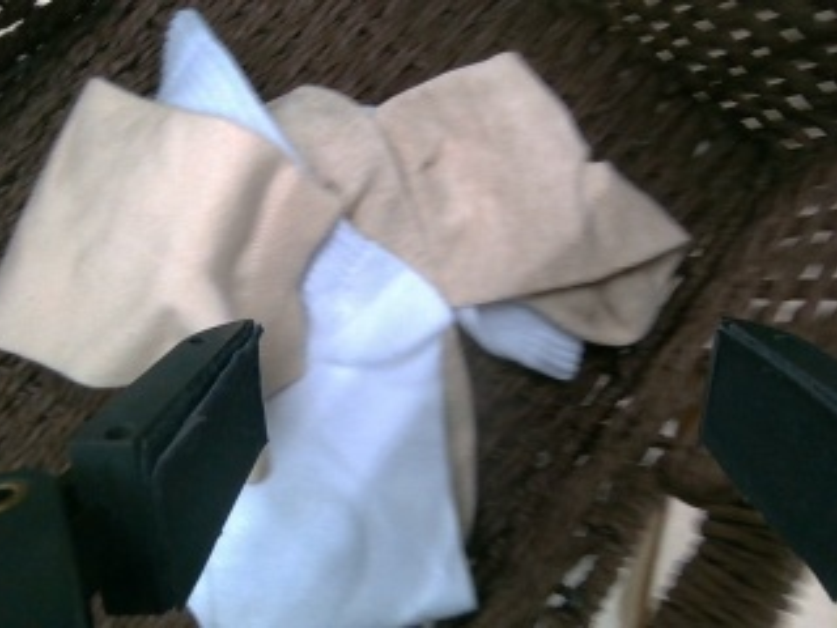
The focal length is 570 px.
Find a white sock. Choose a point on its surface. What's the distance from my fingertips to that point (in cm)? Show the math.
Where the fingertips would meet: at (477, 352), depth ≈ 11.4 cm
White sock: at (508, 328), depth ≈ 20.2 cm
Ahead = object depth − fingertip depth = 20.2 − 11.4 = 8.8 cm
Right of the fingertips ≈ 1.9 cm
Down from the fingertips ≈ -0.3 cm
Distance = √(ahead² + right² + down²) = √(8.8² + 1.9² + (-0.3)²) = 9.0 cm
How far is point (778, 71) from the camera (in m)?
0.197
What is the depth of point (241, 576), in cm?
17.3
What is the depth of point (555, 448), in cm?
20.7
